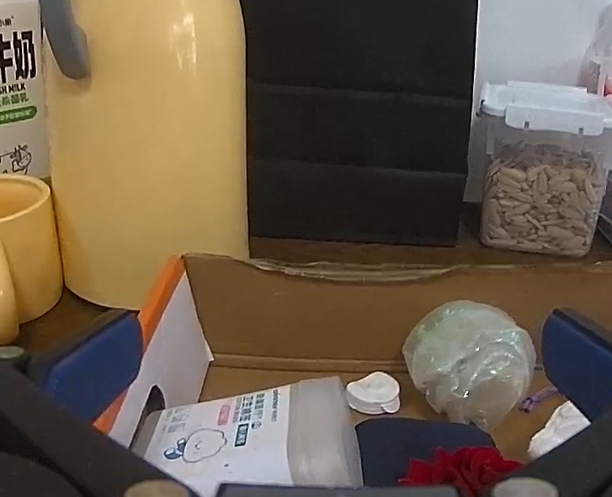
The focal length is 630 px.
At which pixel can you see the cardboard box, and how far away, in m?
[320, 312], 0.338 m

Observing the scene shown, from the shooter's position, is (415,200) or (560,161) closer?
(560,161)

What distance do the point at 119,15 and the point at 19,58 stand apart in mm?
165

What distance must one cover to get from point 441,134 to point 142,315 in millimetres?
296

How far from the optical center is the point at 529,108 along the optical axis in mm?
440

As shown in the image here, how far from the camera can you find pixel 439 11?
0.438 meters

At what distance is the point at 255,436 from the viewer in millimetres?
216

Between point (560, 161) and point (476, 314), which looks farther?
point (560, 161)

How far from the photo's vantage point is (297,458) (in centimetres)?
20.0

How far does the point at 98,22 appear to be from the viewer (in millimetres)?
329

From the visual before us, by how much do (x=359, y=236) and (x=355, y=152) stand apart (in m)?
0.071

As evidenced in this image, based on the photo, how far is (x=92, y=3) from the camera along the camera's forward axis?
32.7 centimetres

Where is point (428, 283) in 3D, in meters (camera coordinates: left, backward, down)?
(-0.063, -0.326, 0.019)

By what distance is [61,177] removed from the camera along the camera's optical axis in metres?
0.383

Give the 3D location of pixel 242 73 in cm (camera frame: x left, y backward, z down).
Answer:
(4.3, -40.3, -11.5)

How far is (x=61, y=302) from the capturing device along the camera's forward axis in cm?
41.0

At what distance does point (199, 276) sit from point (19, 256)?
12.5 centimetres

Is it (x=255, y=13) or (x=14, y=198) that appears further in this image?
(x=255, y=13)
